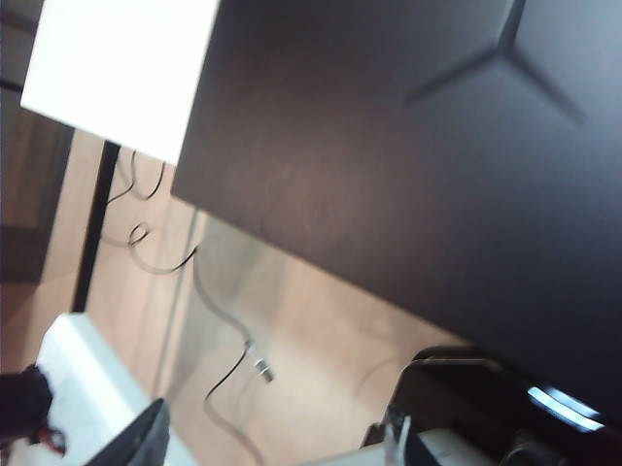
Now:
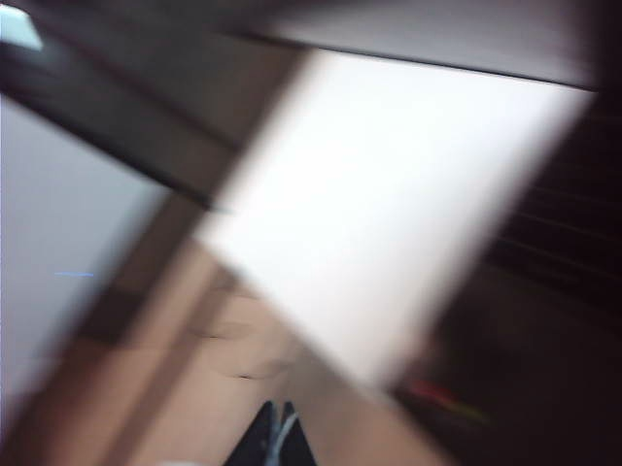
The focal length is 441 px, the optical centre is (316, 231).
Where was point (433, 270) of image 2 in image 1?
[209, 20]
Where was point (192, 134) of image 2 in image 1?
[9, 25]
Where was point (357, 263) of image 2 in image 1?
[146, 52]
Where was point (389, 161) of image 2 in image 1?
out of view
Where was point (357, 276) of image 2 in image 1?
[148, 65]
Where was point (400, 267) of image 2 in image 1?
[183, 35]
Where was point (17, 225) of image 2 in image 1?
out of view
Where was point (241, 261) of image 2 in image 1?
[49, 110]
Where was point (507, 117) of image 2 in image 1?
out of view
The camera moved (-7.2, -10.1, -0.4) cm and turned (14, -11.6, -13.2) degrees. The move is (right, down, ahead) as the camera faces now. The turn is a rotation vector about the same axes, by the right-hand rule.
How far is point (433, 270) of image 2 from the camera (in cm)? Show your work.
In image 1: (209, 20)
Lens distortion: small
With the camera's turn undone = (209, 20) rotated by (-14, 11.6, 13.2) degrees = (339, 136)
Disparity in y = 136 − 270 = -134 px
Pixels from centre = 136 − 231 = -95 px
Depth = (focal length × move down − pixels from centre × move ahead) ÷ disparity = (441 × (-10.1) − (-95) × (-0.4)) ÷ (-134) = (-4454.1 − 38) ÷ (-134) = -4492.1 ÷ (-134) = 33.5 cm
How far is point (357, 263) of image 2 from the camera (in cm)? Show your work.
In image 1: (146, 52)
Lens distortion: small
With the camera's turn undone = (146, 52) rotated by (-14, 11.6, 13.2) degrees = (278, 153)
Disparity in y = 153 − 263 = -110 px
Pixels from centre = 153 − 231 = -78 px
Depth = (focal length × move down − pixels from centre × move ahead) ÷ disparity = (441 × (-10.1) − (-78) × (-0.4)) ÷ (-110) = (-4454.1 − 31.2) ÷ (-110) = -4485.3 ÷ (-110) = 40.8 cm
